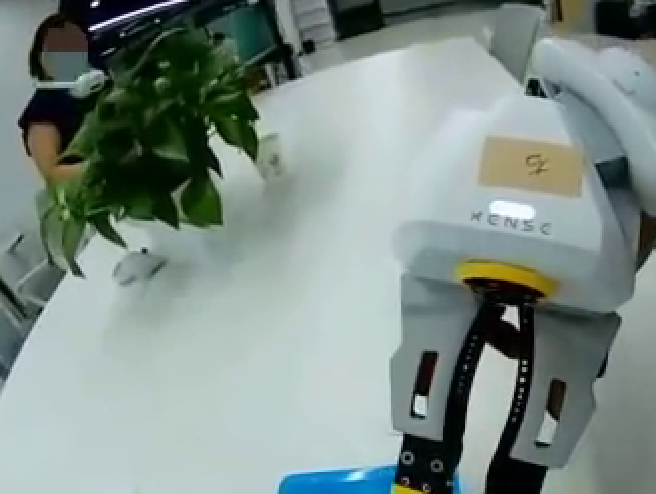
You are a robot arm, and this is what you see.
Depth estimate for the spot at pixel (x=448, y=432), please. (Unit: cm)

14.7

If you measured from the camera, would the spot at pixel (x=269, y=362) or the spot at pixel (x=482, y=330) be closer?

spot at pixel (x=482, y=330)

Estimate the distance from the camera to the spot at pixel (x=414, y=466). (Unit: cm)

14.6

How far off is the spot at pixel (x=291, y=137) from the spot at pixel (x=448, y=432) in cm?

93.4

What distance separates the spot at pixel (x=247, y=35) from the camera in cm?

160.2

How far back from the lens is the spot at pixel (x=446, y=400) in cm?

14.9

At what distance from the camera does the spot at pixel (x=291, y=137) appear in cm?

100.7

